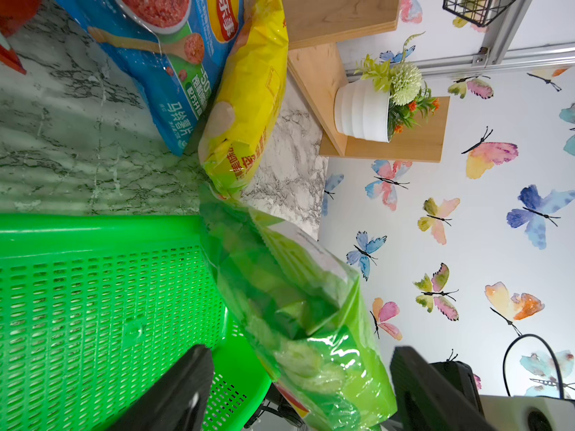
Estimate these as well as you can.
Question: Camera distance of pixel column 300, row 51? A rough figure will do.
Answer: The z-distance from the camera to pixel column 300, row 51 is 0.37 meters.

Question: Camera distance of pixel column 80, row 305? A rough figure will do.
Answer: The z-distance from the camera to pixel column 80, row 305 is 0.23 meters.

Question: Camera distance of pixel column 574, row 359? A rough figure will do.
Answer: The z-distance from the camera to pixel column 574, row 359 is 0.50 meters.

Question: Camera distance of pixel column 224, row 58? A rough figure will do.
Answer: The z-distance from the camera to pixel column 224, row 58 is 0.28 meters.

Question: Camera distance of pixel column 362, row 147? A rough figure will do.
Answer: The z-distance from the camera to pixel column 362, row 147 is 0.62 meters.

Question: Camera distance of pixel column 73, row 184? A rough figure will do.
Answer: The z-distance from the camera to pixel column 73, row 184 is 0.22 meters.

